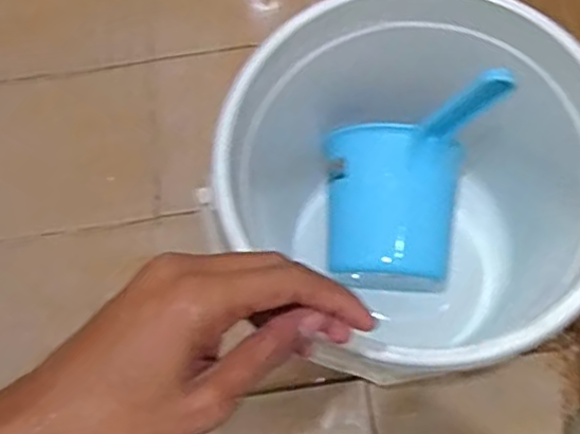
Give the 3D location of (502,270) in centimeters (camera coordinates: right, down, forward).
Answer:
(22.5, 5.6, 70.1)

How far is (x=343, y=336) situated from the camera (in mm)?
335

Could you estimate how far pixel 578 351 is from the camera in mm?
663

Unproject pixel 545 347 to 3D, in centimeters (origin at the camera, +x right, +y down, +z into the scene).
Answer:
(25.7, 13.0, 66.9)

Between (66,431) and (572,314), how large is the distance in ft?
1.01

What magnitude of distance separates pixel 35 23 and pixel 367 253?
1.699 ft

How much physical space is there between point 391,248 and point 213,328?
1.201 ft

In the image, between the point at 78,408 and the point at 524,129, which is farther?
the point at 524,129

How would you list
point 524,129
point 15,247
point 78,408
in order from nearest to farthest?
point 78,408, point 524,129, point 15,247

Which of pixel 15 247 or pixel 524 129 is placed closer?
pixel 524 129

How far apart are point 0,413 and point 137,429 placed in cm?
5.9

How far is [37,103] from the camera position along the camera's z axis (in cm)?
85.6

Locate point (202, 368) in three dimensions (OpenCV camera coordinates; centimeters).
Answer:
(-3.6, 6.3, 29.3)

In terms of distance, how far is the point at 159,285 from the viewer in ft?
0.96

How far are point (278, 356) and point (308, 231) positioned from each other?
0.44 meters

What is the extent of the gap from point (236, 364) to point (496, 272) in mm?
469

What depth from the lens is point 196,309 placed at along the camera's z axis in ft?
0.93

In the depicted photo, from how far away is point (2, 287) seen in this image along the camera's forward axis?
0.77 m

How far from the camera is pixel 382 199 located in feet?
2.05

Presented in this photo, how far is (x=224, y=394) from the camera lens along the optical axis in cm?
29.7

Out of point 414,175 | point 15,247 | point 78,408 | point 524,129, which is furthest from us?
point 15,247

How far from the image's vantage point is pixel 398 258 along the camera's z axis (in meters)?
0.63

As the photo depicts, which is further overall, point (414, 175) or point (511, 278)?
point (511, 278)
